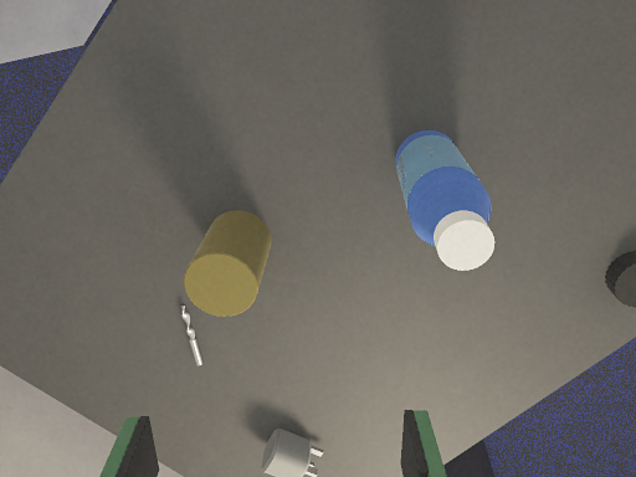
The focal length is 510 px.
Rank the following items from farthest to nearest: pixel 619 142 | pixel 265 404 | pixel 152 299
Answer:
pixel 265 404 → pixel 152 299 → pixel 619 142

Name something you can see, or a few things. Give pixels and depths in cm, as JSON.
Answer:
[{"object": "charger", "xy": [288, 455], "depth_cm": 51.3}, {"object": "cylinder", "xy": [229, 263], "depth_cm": 36.8}, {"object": "bottle", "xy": [445, 200], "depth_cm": 29.1}]

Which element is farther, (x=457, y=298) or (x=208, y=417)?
(x=208, y=417)

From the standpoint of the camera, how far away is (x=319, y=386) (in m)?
0.516

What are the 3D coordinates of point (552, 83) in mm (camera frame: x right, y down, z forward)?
(172, -114, 378)

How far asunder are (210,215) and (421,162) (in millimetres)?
191

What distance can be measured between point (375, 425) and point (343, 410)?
0.039 meters

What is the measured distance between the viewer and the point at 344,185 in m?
0.421

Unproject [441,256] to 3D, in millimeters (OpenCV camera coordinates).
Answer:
(67, 10, 277)

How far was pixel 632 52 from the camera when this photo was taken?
366mm

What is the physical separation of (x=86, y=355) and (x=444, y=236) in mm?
401

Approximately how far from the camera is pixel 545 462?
1731 millimetres

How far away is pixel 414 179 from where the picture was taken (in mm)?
329

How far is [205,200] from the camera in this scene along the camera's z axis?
17.04 inches

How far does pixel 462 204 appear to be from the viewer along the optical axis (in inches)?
11.28

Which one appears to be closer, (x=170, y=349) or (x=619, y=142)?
(x=619, y=142)

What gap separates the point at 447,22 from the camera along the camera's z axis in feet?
1.193
